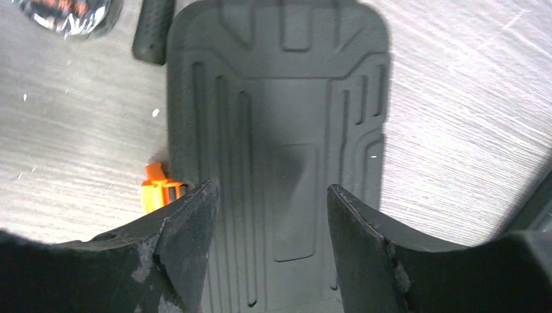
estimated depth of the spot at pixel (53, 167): 8 inches.
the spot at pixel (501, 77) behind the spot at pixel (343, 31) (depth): 5 inches.
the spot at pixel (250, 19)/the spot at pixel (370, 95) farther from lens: The spot at pixel (370, 95).
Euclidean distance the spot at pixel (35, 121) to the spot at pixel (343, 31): 8 inches.
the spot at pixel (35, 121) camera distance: 7 inches.
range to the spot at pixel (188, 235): 4 inches.
